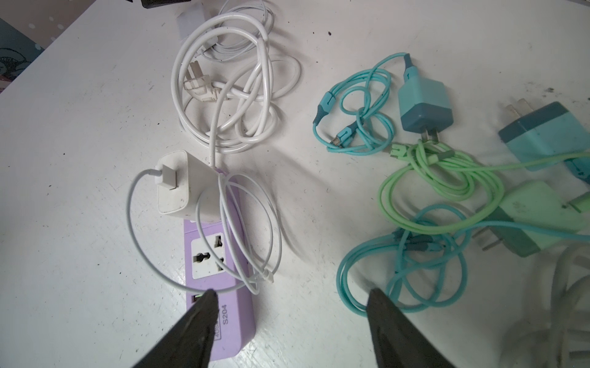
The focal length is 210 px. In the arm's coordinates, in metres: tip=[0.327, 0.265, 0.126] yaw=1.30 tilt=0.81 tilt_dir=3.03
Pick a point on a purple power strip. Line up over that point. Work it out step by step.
Purple power strip: pixel (234, 327)
Where the gripper would land: (311, 276)
Offset right in the picture ≈ -0.062 m
Offset up in the picture ≈ -0.035 m
Picture right, in the arm's axes = (cos(yaw), sin(yaw)) = (cos(1.30), sin(1.30)) = (0.267, 0.964)
Picture up, in the arm's axes = (-sin(yaw), cos(yaw)) = (-0.964, 0.267)
Move = offset right × picture right + offset up × picture up = -0.062 × (0.267, 0.964) + (-0.035) × (-0.964, 0.267) = (0.017, -0.069) m
New position = tip + move = (0.327, 0.265) + (0.017, -0.069) = (0.344, 0.196) m
Distance to move = √(0.017² + (-0.069)²) = 0.071 m
Lined up before moving (within 0.02 m)? 0.071 ≥ 0.02, so no
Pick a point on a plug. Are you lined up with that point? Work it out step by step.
Plug: pixel (425, 104)
Where the gripper would land: (311, 276)
Offset right in the picture ≈ 0.112 m
Offset up in the picture ≈ 0.142 m
Picture right, in the arm's axes = (cos(yaw), sin(yaw)) = (cos(1.30), sin(1.30)) = (0.267, 0.964)
Picture up, in the arm's axes = (-sin(yaw), cos(yaw)) = (-0.964, 0.267)
Move = offset right × picture right + offset up × picture up = 0.112 × (0.267, 0.964) + 0.142 × (-0.964, 0.267) = (-0.107, 0.146) m
New position = tip + move = (0.327, 0.265) + (-0.107, 0.146) = (0.220, 0.411) m
Distance to move = √((-0.107)² + 0.146²) = 0.181 m
Lined up (within 0.02 m)? 0.181 ≥ 0.02, so no
